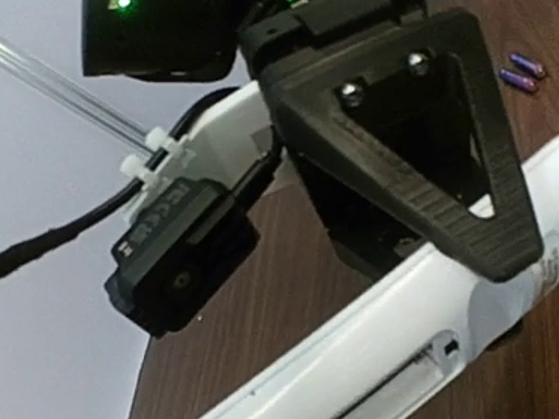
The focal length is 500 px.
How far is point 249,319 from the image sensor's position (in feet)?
1.677

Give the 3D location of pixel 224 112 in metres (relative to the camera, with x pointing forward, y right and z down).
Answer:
(0.173, -0.019, -0.034)

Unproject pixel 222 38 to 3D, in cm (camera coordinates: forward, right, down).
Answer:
(20.7, -2.5, -7.3)

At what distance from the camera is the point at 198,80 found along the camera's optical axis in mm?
225

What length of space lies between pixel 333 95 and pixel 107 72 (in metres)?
0.117

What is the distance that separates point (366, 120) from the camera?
14.0 cm

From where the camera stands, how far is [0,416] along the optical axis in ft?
1.891

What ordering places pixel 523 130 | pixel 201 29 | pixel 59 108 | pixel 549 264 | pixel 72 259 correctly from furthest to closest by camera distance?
pixel 59 108 > pixel 72 259 > pixel 523 130 > pixel 201 29 > pixel 549 264

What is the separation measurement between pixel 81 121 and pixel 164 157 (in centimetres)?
79.5

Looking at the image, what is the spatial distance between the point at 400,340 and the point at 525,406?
0.171 m

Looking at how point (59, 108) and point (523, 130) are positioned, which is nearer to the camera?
point (523, 130)

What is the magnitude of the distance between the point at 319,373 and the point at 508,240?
0.054m

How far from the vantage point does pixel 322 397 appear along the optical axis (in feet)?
0.362

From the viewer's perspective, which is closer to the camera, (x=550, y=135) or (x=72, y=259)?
(x=550, y=135)

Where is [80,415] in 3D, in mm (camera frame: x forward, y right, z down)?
(646, -292, 289)

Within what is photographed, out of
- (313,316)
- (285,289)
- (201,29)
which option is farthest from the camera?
(285,289)

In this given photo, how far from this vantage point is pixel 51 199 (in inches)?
30.58

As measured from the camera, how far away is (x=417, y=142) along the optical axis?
154 mm

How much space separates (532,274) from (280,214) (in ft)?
1.502

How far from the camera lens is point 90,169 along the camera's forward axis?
2.788 ft

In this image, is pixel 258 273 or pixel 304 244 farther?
pixel 258 273

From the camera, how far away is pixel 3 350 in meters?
0.622

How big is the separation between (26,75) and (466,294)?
3.041ft
